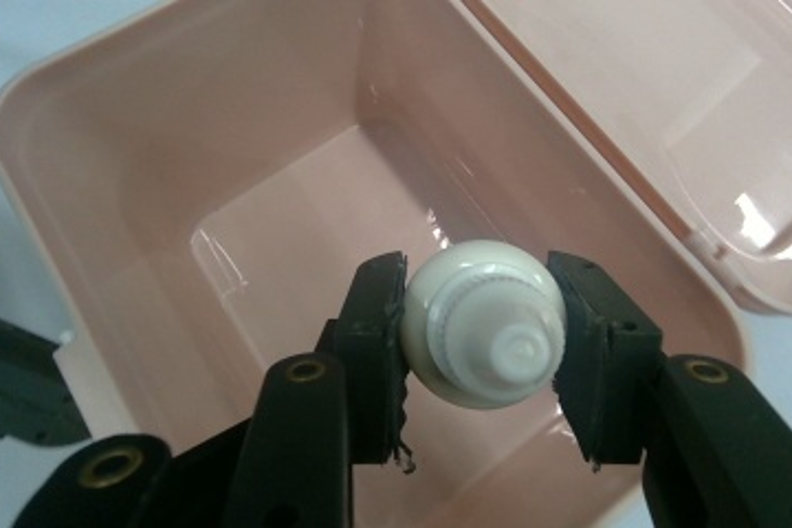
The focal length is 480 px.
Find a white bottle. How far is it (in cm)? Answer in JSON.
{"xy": [482, 324], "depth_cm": 7.9}
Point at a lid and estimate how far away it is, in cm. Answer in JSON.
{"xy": [729, 95], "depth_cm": 20.2}
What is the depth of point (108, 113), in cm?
18.4
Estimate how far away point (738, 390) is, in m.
0.07
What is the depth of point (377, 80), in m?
0.26
